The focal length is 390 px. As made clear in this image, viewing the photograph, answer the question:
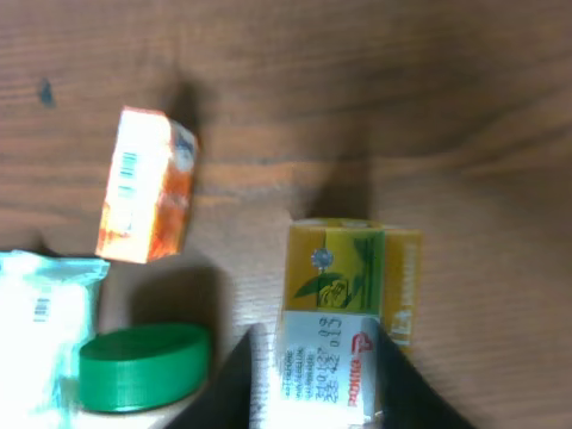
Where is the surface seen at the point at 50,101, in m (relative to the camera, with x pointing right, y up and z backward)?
(-0.148, 0.071, -0.250)

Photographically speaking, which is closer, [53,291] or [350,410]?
[350,410]

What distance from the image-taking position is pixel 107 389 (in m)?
0.177

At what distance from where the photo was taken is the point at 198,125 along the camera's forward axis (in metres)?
0.243

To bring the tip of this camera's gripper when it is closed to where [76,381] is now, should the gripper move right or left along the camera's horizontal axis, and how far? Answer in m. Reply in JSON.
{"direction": "left", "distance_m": 0.103}

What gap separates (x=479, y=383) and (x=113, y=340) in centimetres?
21.3

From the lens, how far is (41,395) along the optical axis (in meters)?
0.219

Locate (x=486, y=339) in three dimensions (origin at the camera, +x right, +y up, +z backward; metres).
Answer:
(0.122, -0.076, -0.228)

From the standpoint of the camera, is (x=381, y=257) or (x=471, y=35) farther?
(x=471, y=35)

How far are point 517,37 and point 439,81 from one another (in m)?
0.056

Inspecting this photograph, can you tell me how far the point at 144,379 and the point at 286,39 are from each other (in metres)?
0.204

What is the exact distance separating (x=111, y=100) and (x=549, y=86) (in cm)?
27.2

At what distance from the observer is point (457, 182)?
231mm

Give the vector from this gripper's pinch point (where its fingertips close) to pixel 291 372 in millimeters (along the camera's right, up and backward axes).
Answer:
(-3, -7, -7)

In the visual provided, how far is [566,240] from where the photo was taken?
22.5cm

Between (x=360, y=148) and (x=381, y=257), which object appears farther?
(x=360, y=148)

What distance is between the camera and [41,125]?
25.0 centimetres

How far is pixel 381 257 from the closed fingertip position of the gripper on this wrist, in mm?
32

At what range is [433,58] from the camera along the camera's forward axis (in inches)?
9.15

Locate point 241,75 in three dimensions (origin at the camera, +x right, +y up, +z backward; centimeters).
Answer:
(-2.7, 8.6, -24.1)

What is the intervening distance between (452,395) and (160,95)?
0.258 m

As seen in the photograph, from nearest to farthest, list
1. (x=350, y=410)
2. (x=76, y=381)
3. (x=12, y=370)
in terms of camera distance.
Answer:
1. (x=350, y=410)
2. (x=76, y=381)
3. (x=12, y=370)

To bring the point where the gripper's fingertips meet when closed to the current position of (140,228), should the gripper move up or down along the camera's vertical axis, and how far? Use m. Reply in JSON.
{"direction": "up", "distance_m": 0.028}

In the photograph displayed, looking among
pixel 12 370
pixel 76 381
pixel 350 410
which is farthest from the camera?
pixel 12 370

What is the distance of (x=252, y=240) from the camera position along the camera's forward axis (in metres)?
0.240

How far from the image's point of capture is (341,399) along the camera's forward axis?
98mm

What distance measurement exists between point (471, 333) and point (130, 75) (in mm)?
264
